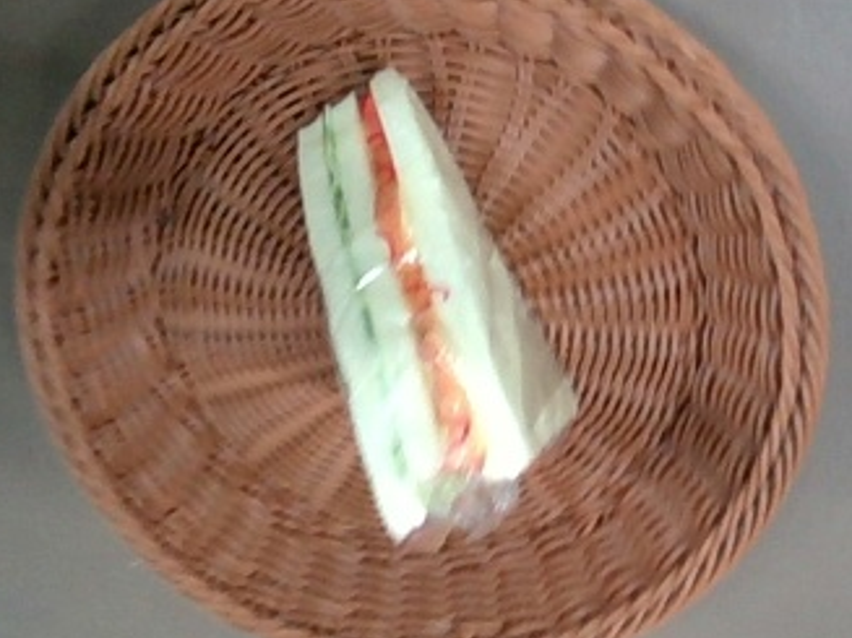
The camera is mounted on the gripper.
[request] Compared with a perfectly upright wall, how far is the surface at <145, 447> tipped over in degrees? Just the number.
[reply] 31
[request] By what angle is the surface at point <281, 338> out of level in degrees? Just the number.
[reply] 5
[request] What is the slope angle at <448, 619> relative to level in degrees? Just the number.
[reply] 59
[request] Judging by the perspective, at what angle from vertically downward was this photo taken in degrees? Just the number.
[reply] 24
